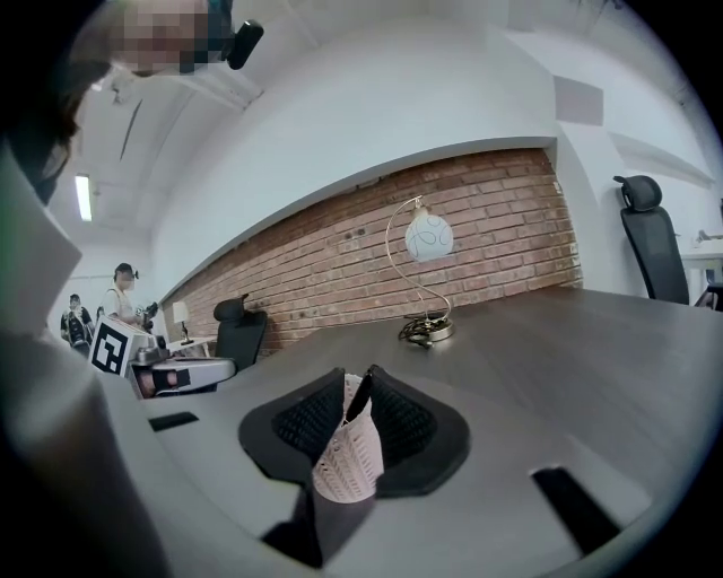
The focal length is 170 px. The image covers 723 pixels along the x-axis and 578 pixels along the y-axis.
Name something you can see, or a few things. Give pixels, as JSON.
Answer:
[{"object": "pen holder", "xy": [345, 457]}]

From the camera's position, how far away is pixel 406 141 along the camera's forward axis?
1.926 ft

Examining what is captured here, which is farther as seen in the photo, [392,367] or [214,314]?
[214,314]

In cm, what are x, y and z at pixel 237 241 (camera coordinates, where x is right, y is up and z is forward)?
(-86.6, 31.0, 102.3)

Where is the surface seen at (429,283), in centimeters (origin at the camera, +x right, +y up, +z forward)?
(30.6, 0.6, 72.9)

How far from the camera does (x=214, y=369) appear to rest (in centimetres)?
15.7

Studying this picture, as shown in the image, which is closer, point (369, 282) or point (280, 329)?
point (369, 282)

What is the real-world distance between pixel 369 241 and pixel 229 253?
1199 millimetres

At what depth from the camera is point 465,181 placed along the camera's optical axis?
2.103 ft

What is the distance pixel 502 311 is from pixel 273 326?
48.41 inches

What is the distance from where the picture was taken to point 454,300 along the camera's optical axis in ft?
2.282

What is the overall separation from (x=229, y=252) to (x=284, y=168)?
85.7 centimetres

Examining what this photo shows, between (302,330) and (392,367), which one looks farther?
(302,330)

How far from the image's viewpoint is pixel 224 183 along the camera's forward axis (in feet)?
3.337

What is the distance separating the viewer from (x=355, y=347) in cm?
53.1

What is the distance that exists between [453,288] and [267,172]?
1215 millimetres

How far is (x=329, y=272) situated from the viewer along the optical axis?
2.930ft

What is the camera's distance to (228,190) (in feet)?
3.252
